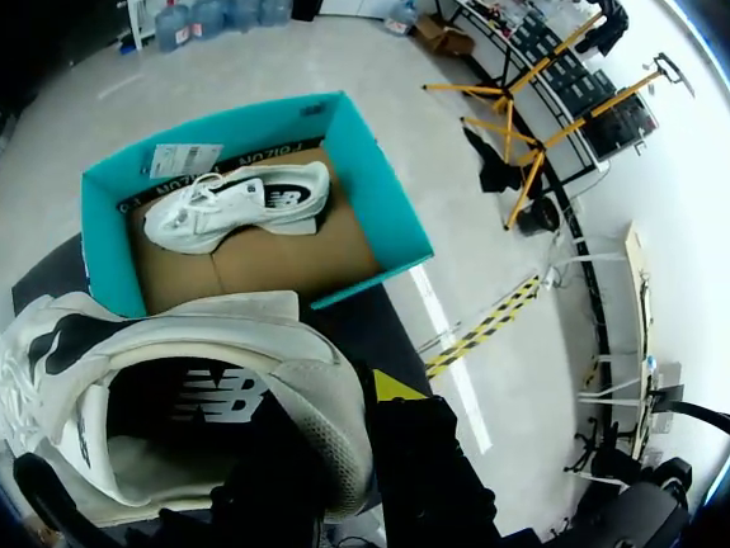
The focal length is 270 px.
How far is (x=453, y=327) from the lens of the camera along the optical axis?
1432 millimetres

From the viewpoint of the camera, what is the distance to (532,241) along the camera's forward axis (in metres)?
1.84

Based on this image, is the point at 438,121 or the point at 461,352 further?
the point at 438,121

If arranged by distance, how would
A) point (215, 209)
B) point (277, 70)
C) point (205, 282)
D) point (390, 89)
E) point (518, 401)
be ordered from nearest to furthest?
1. point (215, 209)
2. point (205, 282)
3. point (277, 70)
4. point (518, 401)
5. point (390, 89)

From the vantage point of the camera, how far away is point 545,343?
5.591ft

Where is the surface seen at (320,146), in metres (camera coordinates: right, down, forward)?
(-0.083, -0.243, 0.466)

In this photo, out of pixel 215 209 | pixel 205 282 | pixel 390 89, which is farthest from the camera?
pixel 390 89

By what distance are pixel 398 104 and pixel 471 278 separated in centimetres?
130.5

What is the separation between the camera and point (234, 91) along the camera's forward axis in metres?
1.26

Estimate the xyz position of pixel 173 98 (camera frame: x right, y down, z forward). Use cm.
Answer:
(-121.1, -113.6, 110.8)

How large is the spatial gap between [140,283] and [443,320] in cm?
137.8

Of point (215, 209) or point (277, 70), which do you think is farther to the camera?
point (277, 70)

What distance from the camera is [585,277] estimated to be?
7.001 ft

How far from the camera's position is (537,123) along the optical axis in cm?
194.3

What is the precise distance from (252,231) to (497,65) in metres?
3.25

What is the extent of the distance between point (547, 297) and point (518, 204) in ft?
2.54

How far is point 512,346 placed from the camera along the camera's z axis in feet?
5.16

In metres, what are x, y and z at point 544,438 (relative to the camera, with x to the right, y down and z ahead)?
(1.520, 1.368, 1.565)

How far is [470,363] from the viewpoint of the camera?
1.43m

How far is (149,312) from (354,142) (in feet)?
1.36

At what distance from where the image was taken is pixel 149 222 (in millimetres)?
293

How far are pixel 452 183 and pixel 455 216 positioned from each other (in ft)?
0.80

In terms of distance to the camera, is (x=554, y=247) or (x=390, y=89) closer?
(x=390, y=89)
